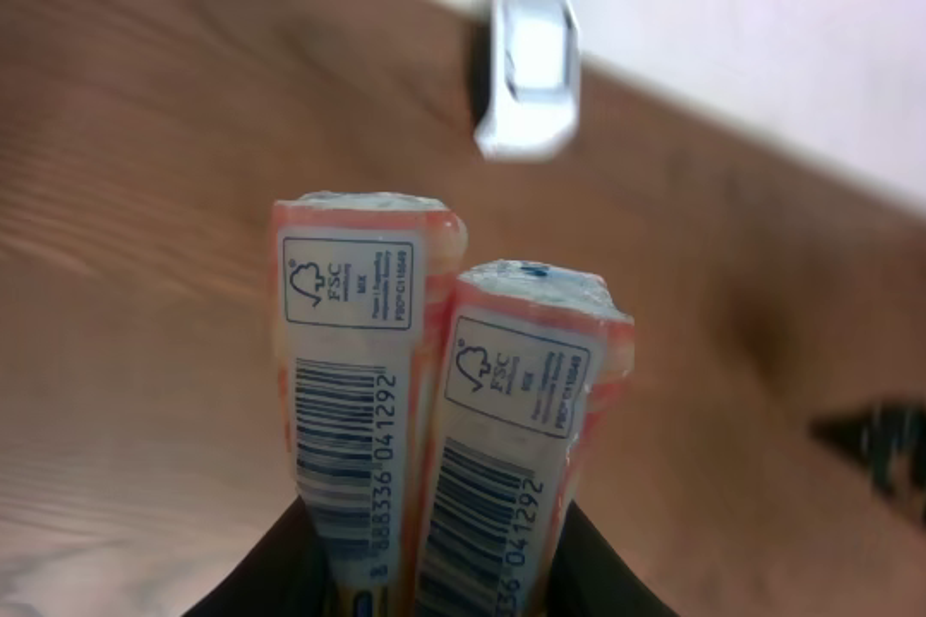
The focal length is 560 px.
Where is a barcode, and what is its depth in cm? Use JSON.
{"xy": [477, 489], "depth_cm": 6.9}
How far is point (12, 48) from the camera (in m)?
0.423
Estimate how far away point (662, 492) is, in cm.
57.7
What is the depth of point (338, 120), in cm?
51.0
